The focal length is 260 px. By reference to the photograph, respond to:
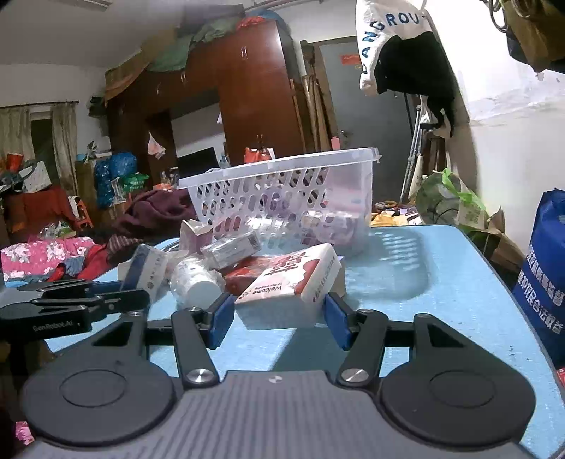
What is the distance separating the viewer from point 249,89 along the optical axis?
230.4 cm

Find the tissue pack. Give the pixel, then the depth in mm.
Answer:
(293, 278), 131 mm

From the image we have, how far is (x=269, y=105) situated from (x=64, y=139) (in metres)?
2.996

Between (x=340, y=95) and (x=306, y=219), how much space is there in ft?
8.367

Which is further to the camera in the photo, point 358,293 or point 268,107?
point 268,107

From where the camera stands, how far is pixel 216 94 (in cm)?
259.1

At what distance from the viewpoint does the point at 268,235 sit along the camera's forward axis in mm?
343

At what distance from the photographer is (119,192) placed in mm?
2757

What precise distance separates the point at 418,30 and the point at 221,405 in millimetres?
1549

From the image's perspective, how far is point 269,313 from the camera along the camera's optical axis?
124 millimetres

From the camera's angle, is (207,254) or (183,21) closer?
(207,254)

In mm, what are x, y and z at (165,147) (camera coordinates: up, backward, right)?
(1175, -3132, -1533)

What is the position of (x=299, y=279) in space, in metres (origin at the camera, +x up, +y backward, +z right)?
(-0.022, -0.128, 0.009)

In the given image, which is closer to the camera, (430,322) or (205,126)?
(430,322)

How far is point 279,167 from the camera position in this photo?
0.289 meters

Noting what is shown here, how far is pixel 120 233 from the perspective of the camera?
1079mm

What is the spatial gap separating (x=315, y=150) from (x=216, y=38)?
5.447ft

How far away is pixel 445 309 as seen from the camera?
0.183 metres

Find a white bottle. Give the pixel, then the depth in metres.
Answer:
(194, 281), 0.228 metres
